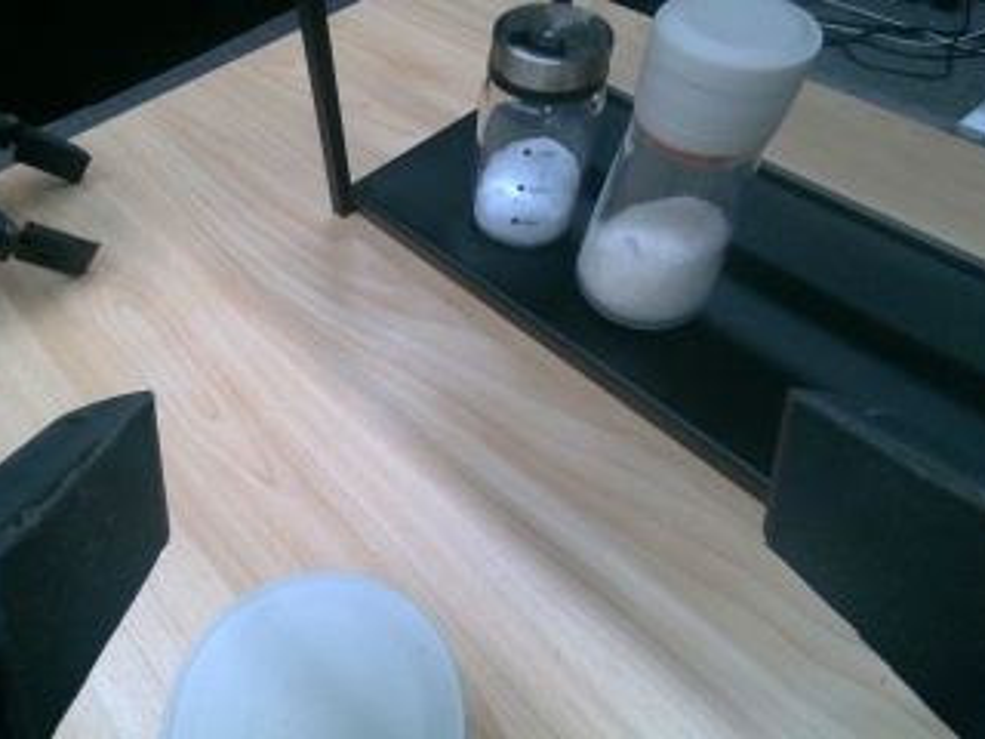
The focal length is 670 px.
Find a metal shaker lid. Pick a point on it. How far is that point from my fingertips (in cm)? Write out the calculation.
Where the fingertips would meet: pixel (452, 409), depth ≈ 11.2 cm
Metal shaker lid: pixel (552, 38), depth ≈ 28.9 cm
Forward = object depth - fingertip depth = 28.9 - 11.2 = 17.7 cm
Right of the fingertips ≈ 5.8 cm
Down from the fingertips ≈ -15.0 cm
Distance = √(forward² + right² + down²) = √(17.7² + 5.8² + (-15.0)²) = 23.9 cm
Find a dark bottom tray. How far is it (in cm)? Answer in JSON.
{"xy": [860, 315], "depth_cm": 32.5}
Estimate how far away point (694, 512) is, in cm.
27.7
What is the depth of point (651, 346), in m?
0.318
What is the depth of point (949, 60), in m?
1.578
